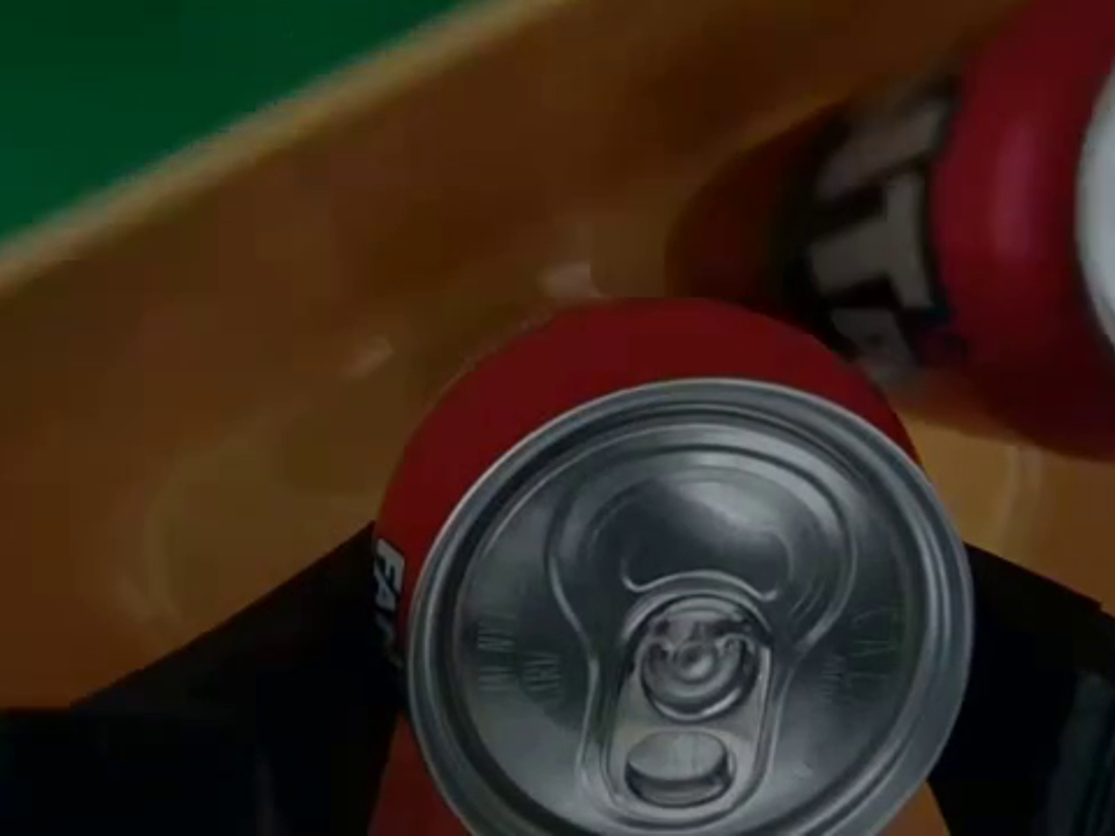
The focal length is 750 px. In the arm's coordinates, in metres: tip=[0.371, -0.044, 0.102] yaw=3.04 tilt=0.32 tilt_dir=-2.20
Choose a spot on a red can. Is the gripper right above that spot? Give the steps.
Red can: at (674, 558)
Spot straight below the gripper: (627, 555)
Error right in the image ≈ -0.004 m
Error up in the image ≈ 0.009 m
Image right, in the arm's axes = (cos(yaw), sin(yaw)) = (cos(3.04), sin(3.04)) = (-0.995, 0.101)
Image up, in the arm's axes = (-sin(yaw), cos(yaw)) = (-0.101, -0.995)
Move = error right × image right + error up × image up = -0.004 × (-0.995, 0.101) + 0.009 × (-0.101, -0.995) = (0.003, -0.009) m
Target = tip + move = (0.371, -0.044) + (0.003, -0.009) = (0.374, -0.053) m
Distance to move = √(0.003² + (-0.009)²) = 0.009 m
Lined up (within 0.02 m)? 0.009 < 0.02, so yes
